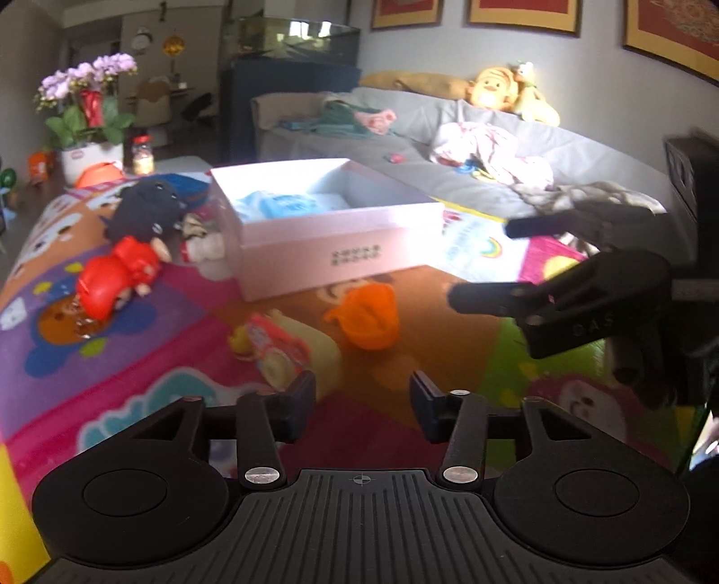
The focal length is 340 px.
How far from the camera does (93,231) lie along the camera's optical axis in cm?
31.3

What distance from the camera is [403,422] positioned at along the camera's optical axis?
18.5 cm

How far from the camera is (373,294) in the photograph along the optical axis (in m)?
0.235

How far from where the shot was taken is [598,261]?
0.146 metres

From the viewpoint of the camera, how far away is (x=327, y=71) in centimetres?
200.6

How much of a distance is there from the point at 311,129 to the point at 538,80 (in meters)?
1.168

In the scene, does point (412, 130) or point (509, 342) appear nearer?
point (509, 342)

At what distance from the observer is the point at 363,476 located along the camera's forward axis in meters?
0.059

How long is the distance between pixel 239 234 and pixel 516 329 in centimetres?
24.2

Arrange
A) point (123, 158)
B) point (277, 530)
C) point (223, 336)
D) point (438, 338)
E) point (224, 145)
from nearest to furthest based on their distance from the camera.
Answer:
point (277, 530) < point (223, 336) < point (438, 338) < point (123, 158) < point (224, 145)

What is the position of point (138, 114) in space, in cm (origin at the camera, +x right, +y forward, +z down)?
(-240.5, 266.5, -197.5)

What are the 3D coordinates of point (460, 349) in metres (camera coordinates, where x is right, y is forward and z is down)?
(0.076, 0.244, 0.040)

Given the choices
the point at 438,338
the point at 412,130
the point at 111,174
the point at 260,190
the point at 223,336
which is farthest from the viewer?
the point at 412,130

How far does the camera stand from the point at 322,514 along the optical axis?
4.8cm

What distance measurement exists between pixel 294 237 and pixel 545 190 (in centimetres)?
111.9

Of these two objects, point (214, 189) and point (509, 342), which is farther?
point (214, 189)

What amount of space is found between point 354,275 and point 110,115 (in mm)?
1190

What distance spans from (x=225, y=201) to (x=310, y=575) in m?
0.294

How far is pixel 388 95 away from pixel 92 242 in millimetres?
1925

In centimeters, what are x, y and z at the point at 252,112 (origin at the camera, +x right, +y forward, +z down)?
(-69.4, 186.9, -119.2)

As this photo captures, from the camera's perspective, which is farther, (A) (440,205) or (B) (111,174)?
(B) (111,174)

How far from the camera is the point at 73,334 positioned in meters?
0.192

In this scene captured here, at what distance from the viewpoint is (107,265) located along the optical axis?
20.8cm
